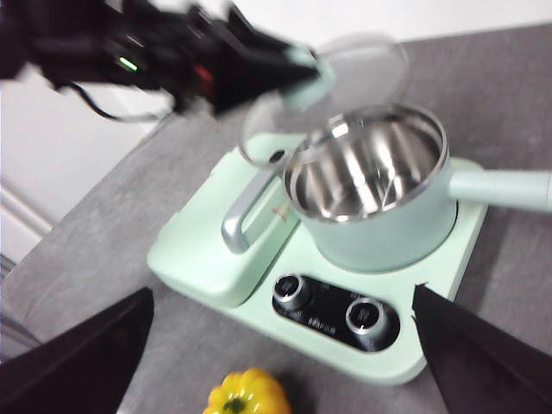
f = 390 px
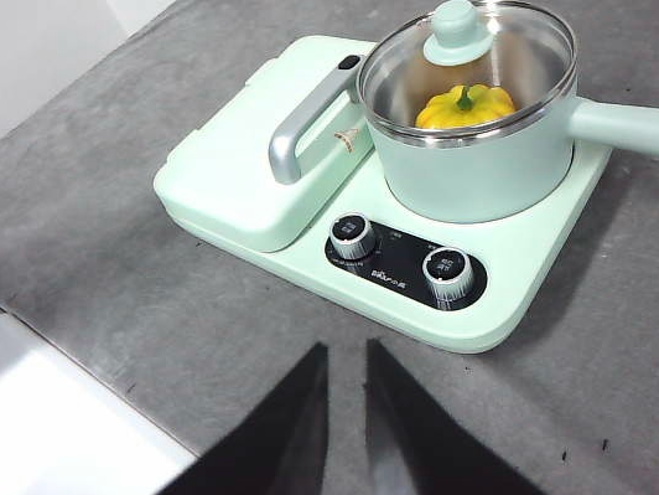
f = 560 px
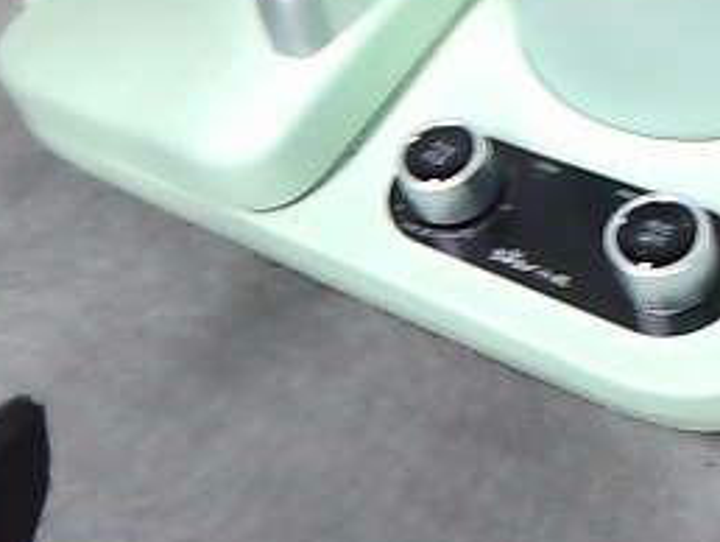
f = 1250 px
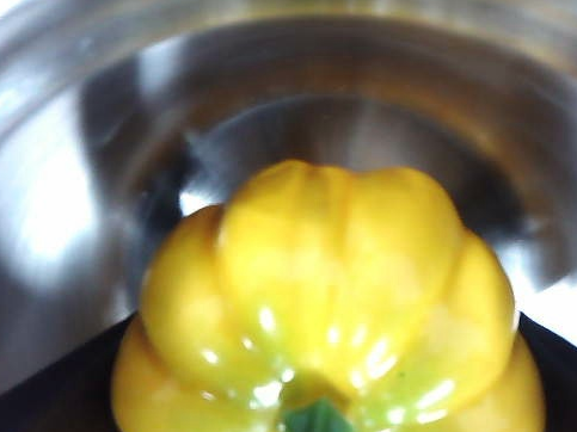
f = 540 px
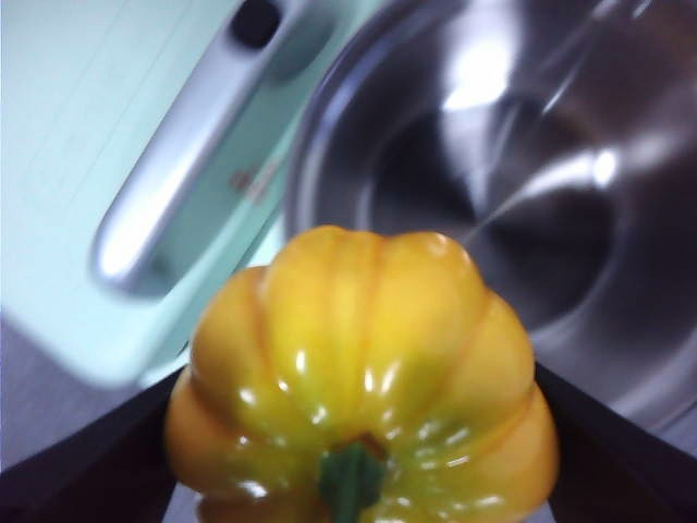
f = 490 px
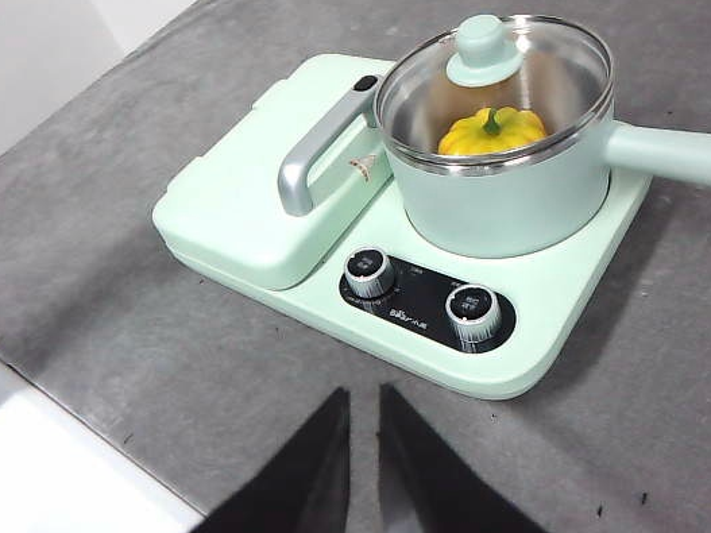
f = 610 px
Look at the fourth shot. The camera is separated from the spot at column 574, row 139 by 12.5 cm.
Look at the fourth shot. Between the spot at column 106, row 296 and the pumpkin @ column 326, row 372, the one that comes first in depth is the pumpkin @ column 326, row 372.
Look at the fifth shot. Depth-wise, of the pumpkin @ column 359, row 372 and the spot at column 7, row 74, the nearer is the pumpkin @ column 359, row 372.
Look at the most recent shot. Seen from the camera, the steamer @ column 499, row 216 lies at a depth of 39.9 cm.
